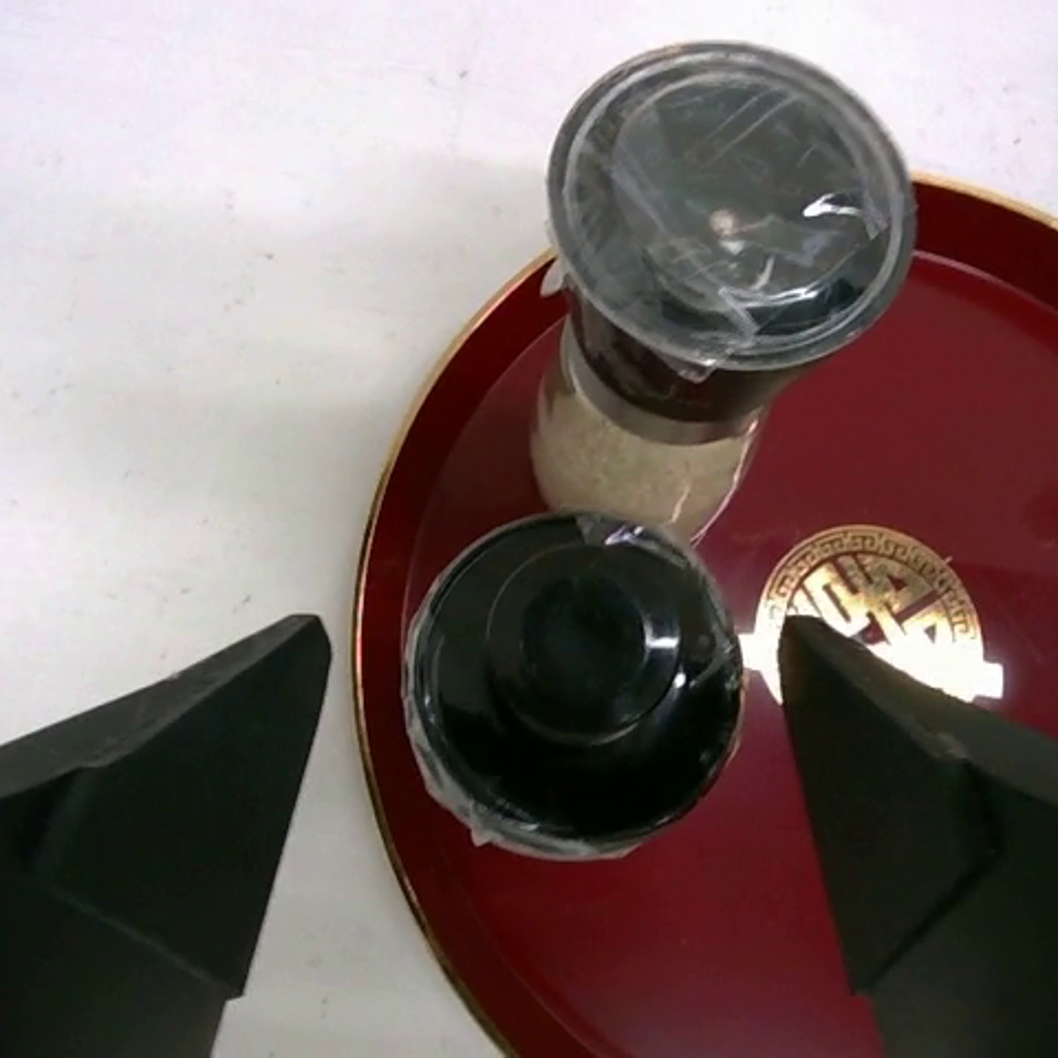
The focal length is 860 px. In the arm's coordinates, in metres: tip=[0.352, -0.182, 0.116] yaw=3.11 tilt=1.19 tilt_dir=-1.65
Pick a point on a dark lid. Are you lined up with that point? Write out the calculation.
Dark lid: pixel (576, 673)
Where the gripper would land if lowered vertically: (549, 636)
Gap right in the picture: about -0.001 m
Gap up in the picture: about -0.013 m
Picture right, in the arm's axes = (cos(yaw), sin(yaw)) = (cos(3.11), sin(3.11)) = (-1.000, 0.032)
Picture up, in the arm's axes = (-sin(yaw), cos(yaw)) = (-0.032, -1.000)
Move = gap right * picture right + gap up * picture up = -0.001 * (-1.000, 0.032) + (-0.013) * (-0.032, -1.000) = (0.001, 0.013) m
Target = tip + move = (0.352, -0.182) + (0.001, 0.013) = (0.353, -0.169) m
Distance to move = sqrt(0.001^2 + 0.013^2) = 0.013 m
Lined up (within 0.02 m)? 0.013 < 0.02, so yes
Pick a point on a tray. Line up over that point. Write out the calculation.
Tray: pixel (1030, 490)
Where the gripper would land if lowered vertically: (549, 636)
Gap right in the picture: about 0.165 m
Gap up in the picture: about 0.069 m
Picture right, in the arm's axes = (cos(yaw), sin(yaw)) = (cos(3.11), sin(3.11)) = (-1.000, 0.032)
Picture up, in the arm's axes = (-sin(yaw), cos(yaw)) = (-0.032, -1.000)
Move = gap right * picture right + gap up * picture up = 0.165 * (-1.000, 0.032) + 0.069 * (-0.032, -1.000) = (-0.167, -0.064) m
Target = tip + move = (0.352, -0.182) + (-0.167, -0.064) = (0.185, -0.246) m
Distance to move = sqrt((-0.167)^2 + (-0.064)^2) = 0.179 m
Lined up before the move (within 0.02 m)? 0.179 >= 0.02, so no
